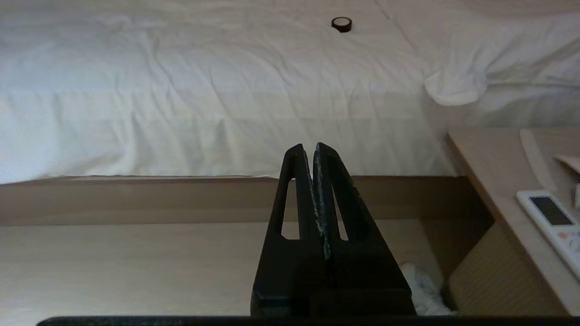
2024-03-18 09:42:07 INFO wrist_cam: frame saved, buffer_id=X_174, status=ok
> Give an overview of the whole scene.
A black gripper points toward a bed covered in white bedding, with a small dark ring-shaped item lying on top. To the right is a light wooden surface holding a white remote with a dark screen. A pale floor is visible in front of the bed, with a crumpled whitish item near the furniture.
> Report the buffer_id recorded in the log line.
X_174
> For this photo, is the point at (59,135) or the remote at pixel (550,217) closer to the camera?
the remote at pixel (550,217)
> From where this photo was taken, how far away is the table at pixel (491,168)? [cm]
50.1 centimeters
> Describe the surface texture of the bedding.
Soft, slightly wrinkled fabric
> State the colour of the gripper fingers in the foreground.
The gripper fingers are black.
